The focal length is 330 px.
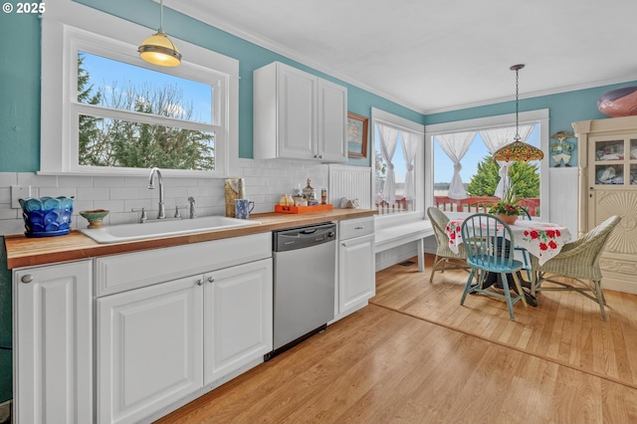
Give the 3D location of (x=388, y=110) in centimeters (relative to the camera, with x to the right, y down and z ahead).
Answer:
(100, -144, 467)

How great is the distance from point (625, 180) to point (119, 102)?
486 cm

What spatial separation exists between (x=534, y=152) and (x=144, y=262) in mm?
3568

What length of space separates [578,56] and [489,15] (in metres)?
1.49

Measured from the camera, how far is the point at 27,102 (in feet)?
5.74

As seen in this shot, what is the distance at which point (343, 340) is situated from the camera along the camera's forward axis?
2502 mm

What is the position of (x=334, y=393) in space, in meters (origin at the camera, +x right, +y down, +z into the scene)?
(0.09, 1.05, 1.89)

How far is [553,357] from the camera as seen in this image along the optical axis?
2.25 m

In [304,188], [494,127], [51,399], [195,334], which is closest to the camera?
[51,399]

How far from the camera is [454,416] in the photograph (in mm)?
1694

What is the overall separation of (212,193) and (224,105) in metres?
0.72

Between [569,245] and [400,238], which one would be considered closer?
[569,245]

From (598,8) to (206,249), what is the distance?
322 centimetres

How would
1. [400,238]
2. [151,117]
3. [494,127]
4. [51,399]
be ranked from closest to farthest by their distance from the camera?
[51,399] → [151,117] → [400,238] → [494,127]

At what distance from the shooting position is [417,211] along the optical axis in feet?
18.2

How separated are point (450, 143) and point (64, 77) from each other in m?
5.03

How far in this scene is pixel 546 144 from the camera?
4.37m

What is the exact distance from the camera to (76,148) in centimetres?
192

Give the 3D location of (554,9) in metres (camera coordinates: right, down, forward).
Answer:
(1.74, -1.49, 2.41)

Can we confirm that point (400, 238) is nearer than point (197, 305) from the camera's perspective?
No

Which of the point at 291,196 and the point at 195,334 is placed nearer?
the point at 195,334

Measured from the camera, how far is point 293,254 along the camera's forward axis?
2.27 meters

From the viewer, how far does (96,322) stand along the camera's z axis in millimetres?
1396
